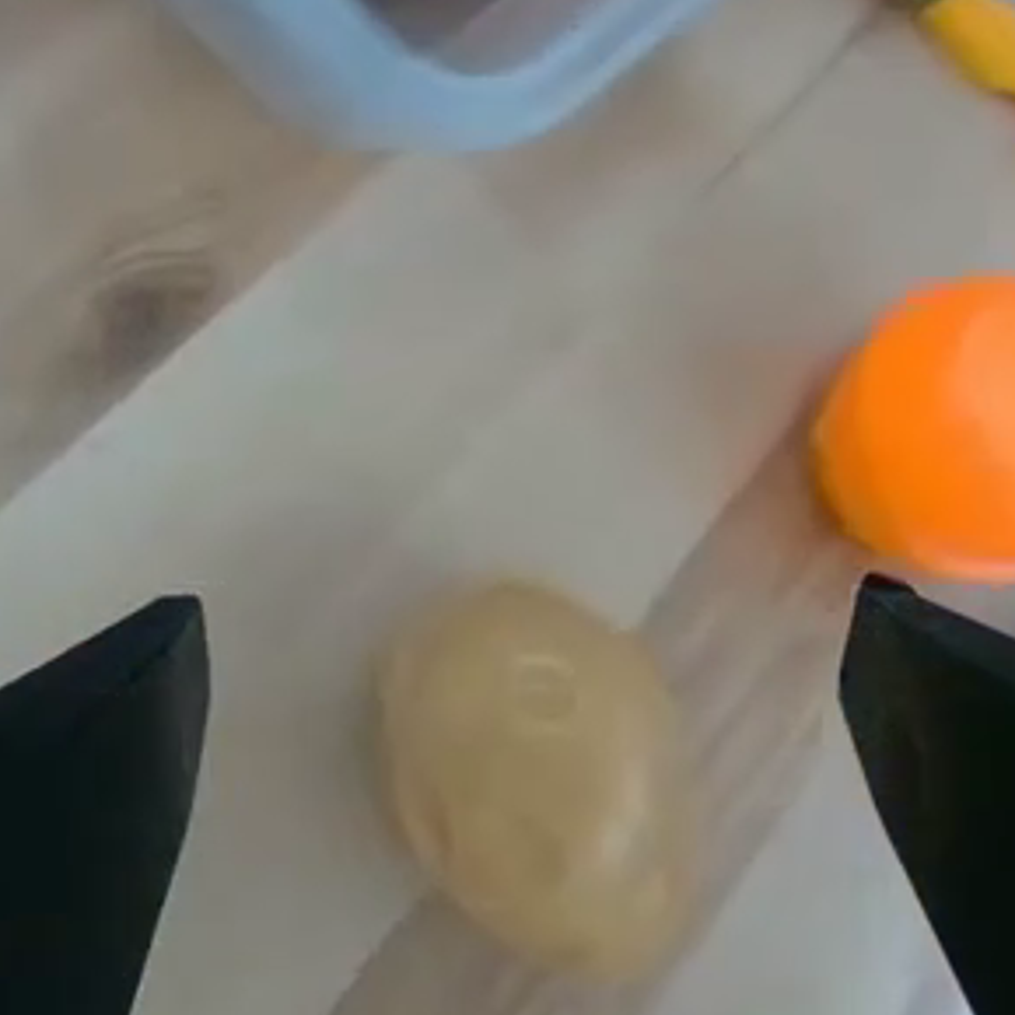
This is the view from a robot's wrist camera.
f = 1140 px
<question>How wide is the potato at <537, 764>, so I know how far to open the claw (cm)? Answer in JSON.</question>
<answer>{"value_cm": 4.4}</answer>
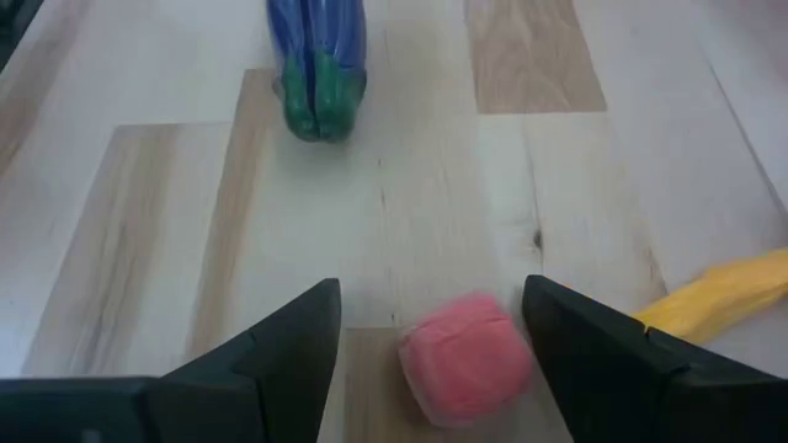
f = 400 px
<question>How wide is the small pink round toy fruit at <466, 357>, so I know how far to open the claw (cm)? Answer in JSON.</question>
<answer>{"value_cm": 2.7}</answer>
